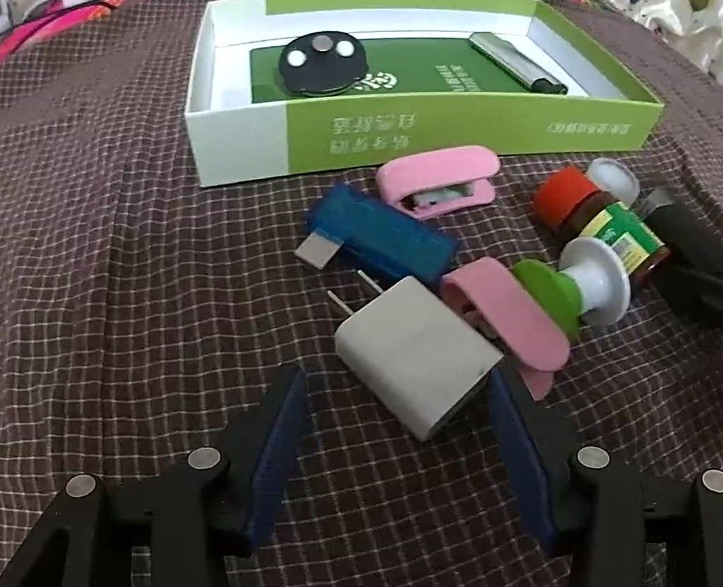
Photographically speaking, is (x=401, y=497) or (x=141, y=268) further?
(x=141, y=268)

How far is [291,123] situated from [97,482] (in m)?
0.133

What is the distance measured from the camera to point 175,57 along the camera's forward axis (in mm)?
235

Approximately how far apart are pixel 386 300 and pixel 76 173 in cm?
16.8

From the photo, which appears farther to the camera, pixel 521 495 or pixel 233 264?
pixel 233 264

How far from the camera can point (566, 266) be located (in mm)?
143

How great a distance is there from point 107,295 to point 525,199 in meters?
0.176

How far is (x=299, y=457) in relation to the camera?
11.8 cm

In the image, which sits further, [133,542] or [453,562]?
[453,562]

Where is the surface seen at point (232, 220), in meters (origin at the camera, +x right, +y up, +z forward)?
(-0.051, 0.028, 0.164)

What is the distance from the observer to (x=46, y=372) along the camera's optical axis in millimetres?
122

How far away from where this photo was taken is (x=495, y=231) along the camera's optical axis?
0.550 feet

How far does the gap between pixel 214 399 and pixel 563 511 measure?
101mm

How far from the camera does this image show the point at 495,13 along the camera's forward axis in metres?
0.262

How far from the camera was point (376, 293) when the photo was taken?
0.150 meters

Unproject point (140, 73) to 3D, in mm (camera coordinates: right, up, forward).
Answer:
(-142, 133, 222)

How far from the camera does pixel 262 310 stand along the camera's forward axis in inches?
5.68

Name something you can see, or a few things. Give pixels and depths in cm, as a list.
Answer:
- blue USB stick (382,240): 14.7 cm
- green-and-white spool (576,290): 12.7 cm
- white plug charger (417,361): 11.8 cm
